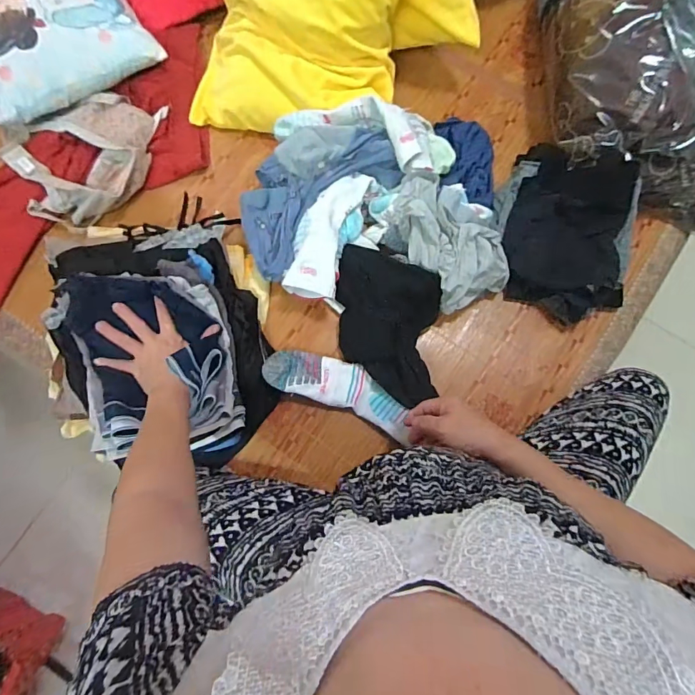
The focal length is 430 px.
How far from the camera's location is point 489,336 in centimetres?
71.2

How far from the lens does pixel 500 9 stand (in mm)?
851

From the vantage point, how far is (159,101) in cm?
76.8

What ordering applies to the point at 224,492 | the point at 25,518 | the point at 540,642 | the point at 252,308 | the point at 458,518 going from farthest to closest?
the point at 25,518 > the point at 252,308 > the point at 224,492 > the point at 458,518 > the point at 540,642

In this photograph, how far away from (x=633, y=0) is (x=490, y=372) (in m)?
0.564

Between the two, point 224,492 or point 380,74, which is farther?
point 380,74

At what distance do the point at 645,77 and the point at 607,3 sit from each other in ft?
0.423

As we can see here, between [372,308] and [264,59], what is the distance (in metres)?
0.450

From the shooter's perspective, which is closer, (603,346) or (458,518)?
(458,518)

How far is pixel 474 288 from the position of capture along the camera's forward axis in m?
0.652

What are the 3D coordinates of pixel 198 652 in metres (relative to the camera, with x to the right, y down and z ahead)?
(-0.087, 0.179, 0.251)

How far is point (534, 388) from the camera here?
69.1 centimetres

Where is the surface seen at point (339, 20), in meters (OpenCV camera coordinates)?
(-0.011, -0.494, 0.648)

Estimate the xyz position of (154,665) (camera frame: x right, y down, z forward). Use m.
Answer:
(-0.107, 0.177, 0.238)

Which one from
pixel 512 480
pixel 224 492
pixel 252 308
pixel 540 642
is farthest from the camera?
pixel 252 308

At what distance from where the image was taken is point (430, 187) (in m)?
0.652

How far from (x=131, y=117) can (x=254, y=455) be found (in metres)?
0.621

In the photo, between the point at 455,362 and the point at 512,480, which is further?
the point at 455,362

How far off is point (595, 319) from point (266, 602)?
2.169 ft

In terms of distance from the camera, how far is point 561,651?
20.6 centimetres

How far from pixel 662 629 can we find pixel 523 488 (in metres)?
0.128

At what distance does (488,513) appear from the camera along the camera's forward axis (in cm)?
29.7

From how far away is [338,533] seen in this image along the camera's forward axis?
31.2 centimetres
